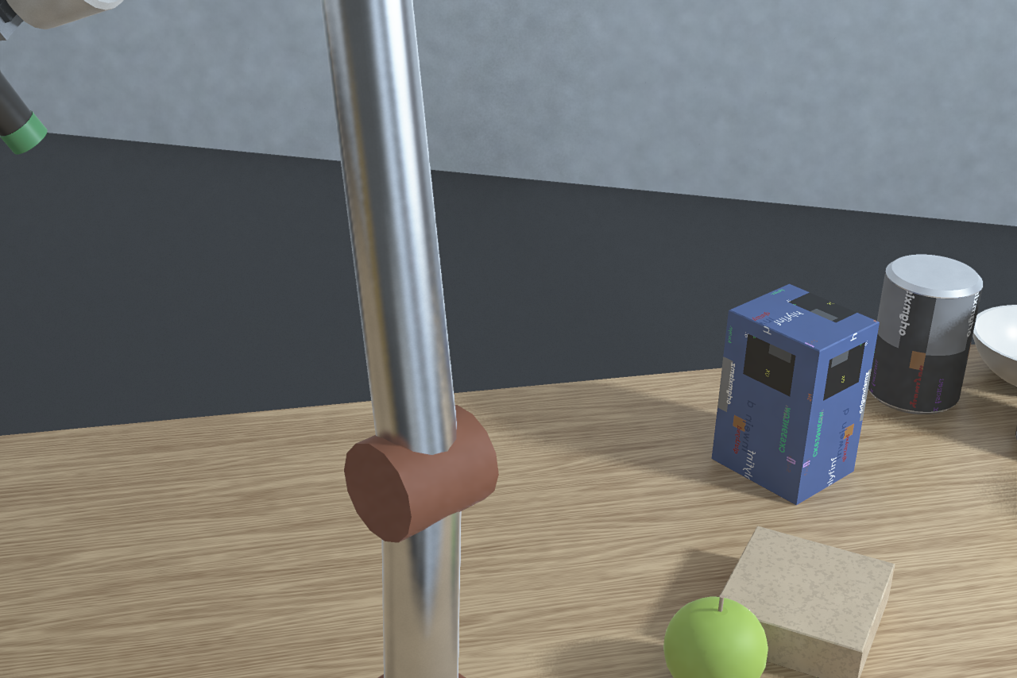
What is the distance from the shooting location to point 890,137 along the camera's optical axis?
3.611 metres

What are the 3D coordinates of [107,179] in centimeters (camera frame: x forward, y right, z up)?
(375.5, -106.6, 42.6)

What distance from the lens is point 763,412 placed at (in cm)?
100.2

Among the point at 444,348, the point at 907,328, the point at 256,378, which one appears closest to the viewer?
the point at 444,348

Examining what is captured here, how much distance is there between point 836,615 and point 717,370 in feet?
1.172

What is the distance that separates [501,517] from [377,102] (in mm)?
437

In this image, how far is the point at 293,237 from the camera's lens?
135.95 inches

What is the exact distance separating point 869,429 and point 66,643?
61.4cm

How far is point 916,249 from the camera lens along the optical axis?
3.503 m

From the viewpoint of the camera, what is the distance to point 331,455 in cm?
104.6

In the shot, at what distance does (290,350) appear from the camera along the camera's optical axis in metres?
2.944

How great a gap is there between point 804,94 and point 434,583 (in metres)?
3.091

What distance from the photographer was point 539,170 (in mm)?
3828

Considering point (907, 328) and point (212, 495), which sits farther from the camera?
point (907, 328)

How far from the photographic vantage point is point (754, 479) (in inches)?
40.50

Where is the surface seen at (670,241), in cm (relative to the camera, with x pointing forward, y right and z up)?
(350.1, 40.1, 24.1)
